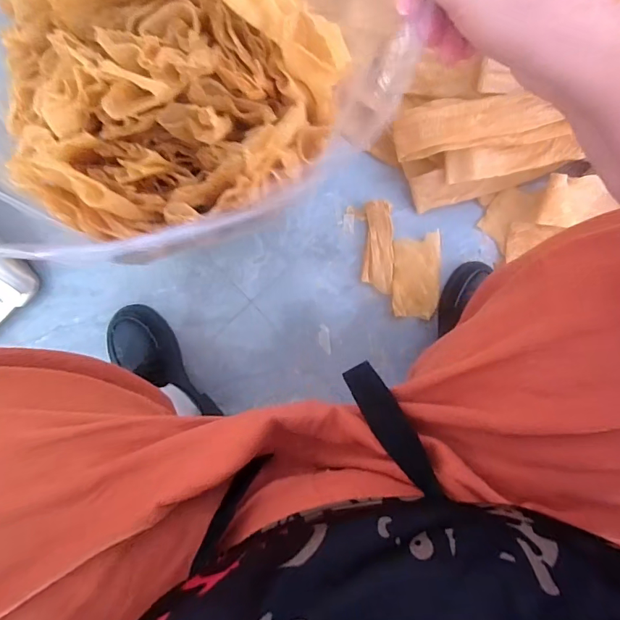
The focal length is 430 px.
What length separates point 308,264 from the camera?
2.273 feet

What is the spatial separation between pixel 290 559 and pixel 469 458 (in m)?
0.180

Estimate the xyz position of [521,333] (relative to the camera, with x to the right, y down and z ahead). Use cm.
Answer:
(15.2, 1.5, 31.4)

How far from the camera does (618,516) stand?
0.279 meters

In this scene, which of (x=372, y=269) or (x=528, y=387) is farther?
(x=372, y=269)

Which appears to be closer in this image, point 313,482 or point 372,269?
point 313,482

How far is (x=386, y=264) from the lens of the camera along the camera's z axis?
68.7cm

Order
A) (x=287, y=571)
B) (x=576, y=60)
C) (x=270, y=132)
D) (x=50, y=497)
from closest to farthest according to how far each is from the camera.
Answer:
(x=576, y=60), (x=287, y=571), (x=50, y=497), (x=270, y=132)

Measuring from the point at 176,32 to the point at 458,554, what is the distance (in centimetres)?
39.6

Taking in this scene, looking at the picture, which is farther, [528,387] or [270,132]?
[270,132]

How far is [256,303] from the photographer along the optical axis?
0.693 meters

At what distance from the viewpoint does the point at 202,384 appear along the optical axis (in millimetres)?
676

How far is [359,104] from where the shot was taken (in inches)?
26.10

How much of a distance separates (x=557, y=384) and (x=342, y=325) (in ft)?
1.380

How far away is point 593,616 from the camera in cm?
17.6

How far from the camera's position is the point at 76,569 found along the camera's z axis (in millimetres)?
287

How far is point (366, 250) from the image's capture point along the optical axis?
689 mm

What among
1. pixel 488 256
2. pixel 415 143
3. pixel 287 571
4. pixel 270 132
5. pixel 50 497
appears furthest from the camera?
pixel 488 256

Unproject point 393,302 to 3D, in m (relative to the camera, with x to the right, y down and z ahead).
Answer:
(0.134, -0.015, 0.692)

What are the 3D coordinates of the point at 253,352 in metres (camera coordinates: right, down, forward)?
(-0.089, 0.064, 0.695)

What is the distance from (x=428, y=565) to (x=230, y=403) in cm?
51.2

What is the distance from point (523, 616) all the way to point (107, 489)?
261 mm

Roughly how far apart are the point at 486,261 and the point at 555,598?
0.592m
